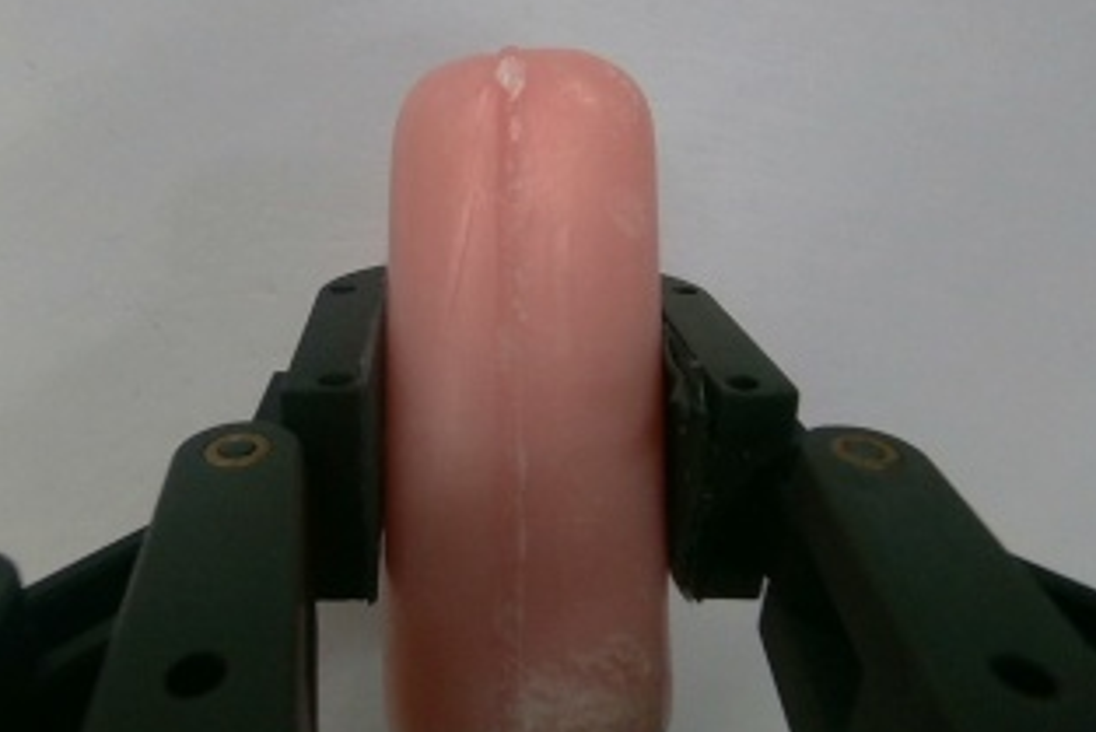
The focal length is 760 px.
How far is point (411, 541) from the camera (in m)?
0.084
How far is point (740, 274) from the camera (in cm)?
13.6
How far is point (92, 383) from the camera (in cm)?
12.5
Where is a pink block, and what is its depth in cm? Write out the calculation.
Location: (526, 656)
Opposite edges: (390, 412), (659, 406)
Size in pixels = sqrt((659 - 390)^2 + (412 - 406)^2) = 269 px
Physical size: about 3.0 cm
Depth = focal length * physical size / size in pixels = 760 * 3.0 / 269 = 8.5 cm
